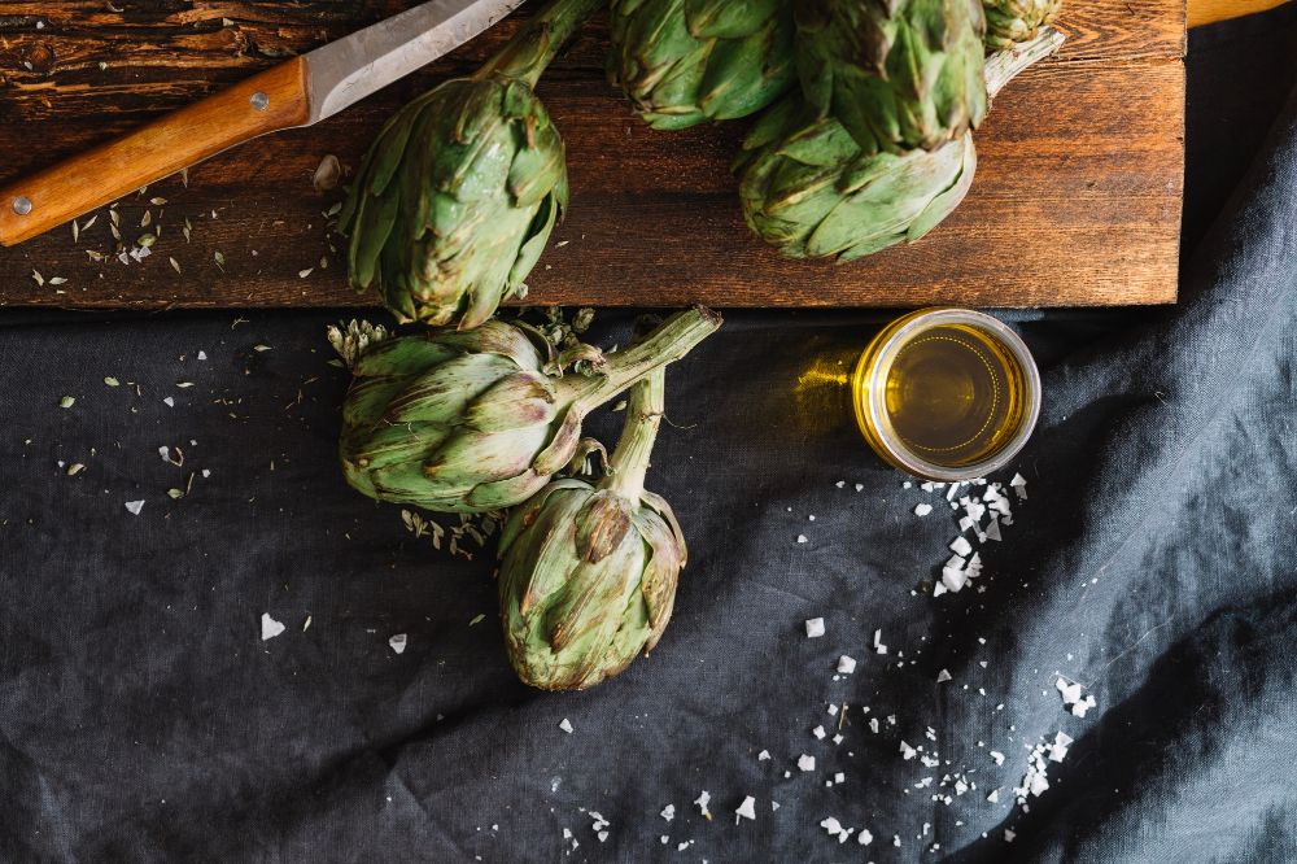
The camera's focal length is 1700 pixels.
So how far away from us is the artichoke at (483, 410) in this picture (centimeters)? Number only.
56.4

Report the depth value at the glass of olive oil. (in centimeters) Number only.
64.4

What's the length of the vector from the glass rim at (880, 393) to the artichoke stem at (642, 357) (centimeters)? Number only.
9.3

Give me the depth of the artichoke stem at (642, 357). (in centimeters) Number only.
60.7

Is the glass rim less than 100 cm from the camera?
yes

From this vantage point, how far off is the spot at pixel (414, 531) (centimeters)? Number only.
63.7

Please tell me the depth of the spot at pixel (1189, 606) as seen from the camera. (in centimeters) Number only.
66.2

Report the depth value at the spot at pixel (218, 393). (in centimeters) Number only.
63.0

